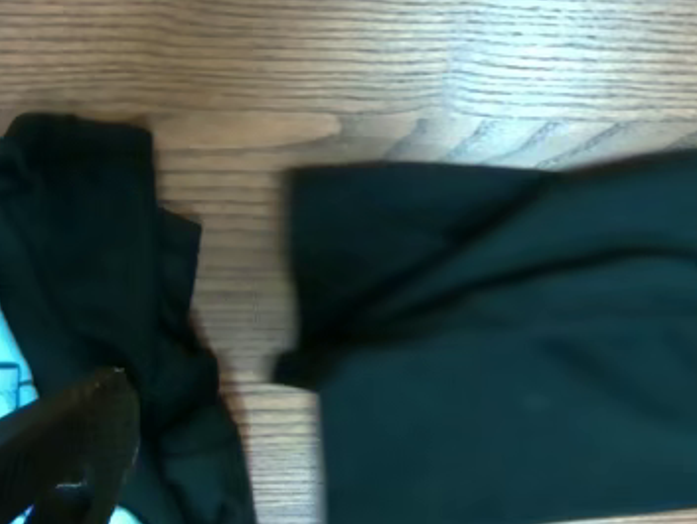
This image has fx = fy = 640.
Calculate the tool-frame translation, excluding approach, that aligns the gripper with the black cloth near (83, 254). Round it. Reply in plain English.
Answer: To line the gripper up with the black cloth near (83, 254) in its own frame, it should move 6 inches left and 3 inches down.
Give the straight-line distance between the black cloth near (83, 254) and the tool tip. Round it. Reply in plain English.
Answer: The fingertips are 9 inches from the black cloth near (83, 254).
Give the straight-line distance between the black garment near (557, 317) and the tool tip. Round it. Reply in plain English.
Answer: The fingertips are 9 inches from the black garment near (557, 317).
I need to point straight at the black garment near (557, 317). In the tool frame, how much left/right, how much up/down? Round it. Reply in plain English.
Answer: The in-plane displacement from the gripper axis to the black garment near (557, 317) amounts to 2 inches right and 5 inches down.
